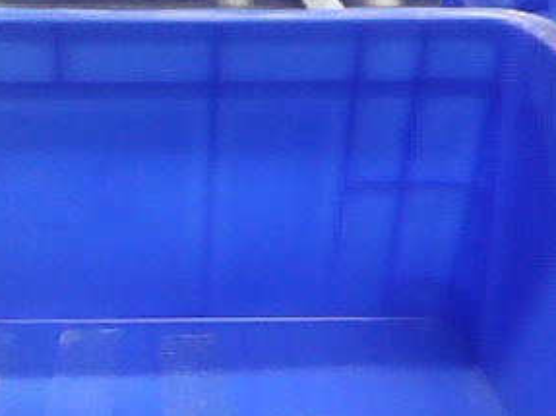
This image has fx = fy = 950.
Query: Distance of the point at column 314, row 413 from the lens?
1. 0.254 meters
2. 0.157 meters
3. 0.410 meters
Result: 3.
Query: Distance of the point at column 196, row 327 from the lens?
1. 2.188 meters
2. 0.459 meters
3. 0.772 meters
4. 1.300 meters
Result: 2.
Query: Distance of the point at column 256, row 237 from the lens?
1. 0.447 meters
2. 0.959 meters
Result: 1.
Query: Distance of the point at column 407, row 93 from the lens?
1. 0.427 meters
2. 0.077 meters
3. 0.241 meters
4. 0.136 meters
Result: 1.
